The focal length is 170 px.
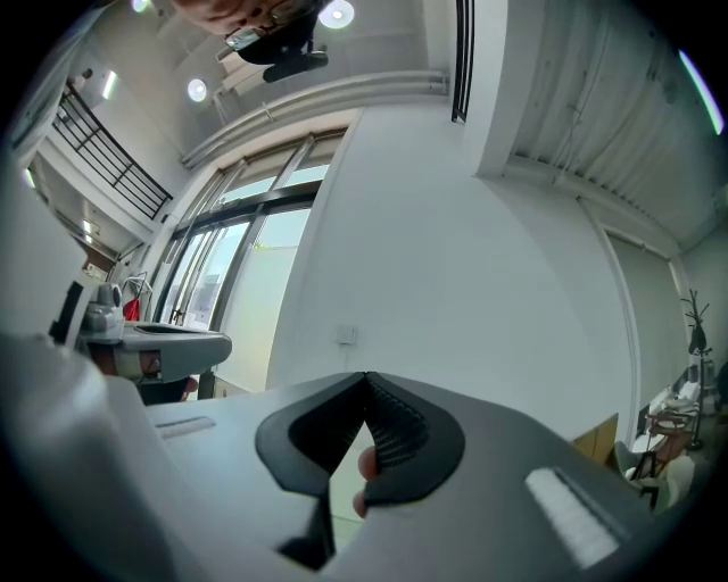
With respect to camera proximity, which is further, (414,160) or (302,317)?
(414,160)

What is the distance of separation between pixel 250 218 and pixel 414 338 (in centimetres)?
210.5

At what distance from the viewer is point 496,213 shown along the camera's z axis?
0.841 metres

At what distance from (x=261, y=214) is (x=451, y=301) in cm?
202.8

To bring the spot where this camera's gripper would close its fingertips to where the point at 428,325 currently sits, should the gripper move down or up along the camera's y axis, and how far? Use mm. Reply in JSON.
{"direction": "down", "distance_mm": 112}

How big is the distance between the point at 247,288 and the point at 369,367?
1.335m

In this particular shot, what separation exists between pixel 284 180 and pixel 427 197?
77.56 inches

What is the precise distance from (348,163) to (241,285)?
146.1cm

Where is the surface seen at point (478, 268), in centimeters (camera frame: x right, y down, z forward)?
(55.3, -9.0, 75.1)

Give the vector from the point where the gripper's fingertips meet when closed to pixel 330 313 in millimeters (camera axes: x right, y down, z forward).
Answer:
(-158, 71, 704)

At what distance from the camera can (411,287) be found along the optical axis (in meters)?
0.784

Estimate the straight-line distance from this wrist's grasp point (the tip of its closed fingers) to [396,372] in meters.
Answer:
0.644

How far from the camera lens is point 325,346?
75.5cm

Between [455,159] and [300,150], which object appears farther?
[300,150]

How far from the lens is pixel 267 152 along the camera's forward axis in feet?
9.176

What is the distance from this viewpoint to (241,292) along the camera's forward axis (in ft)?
4.560

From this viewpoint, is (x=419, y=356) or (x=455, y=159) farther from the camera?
(x=455, y=159)

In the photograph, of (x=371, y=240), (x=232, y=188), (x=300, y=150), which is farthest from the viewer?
(x=232, y=188)

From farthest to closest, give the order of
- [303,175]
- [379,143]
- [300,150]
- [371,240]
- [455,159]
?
1. [300,150]
2. [303,175]
3. [379,143]
4. [455,159]
5. [371,240]

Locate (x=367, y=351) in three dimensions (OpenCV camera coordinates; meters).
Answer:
(0.013, 0.278, 0.715)

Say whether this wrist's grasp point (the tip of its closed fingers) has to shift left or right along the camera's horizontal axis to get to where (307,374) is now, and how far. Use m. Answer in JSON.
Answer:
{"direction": "left", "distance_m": 0.254}

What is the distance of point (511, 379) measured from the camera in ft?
1.798

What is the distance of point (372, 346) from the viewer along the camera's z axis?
72.1 cm

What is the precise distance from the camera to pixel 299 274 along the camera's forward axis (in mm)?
903

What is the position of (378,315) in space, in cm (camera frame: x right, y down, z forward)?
(6.0, 12.6, 76.6)

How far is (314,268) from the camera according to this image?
0.919 meters

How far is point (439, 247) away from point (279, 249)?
1.340 metres
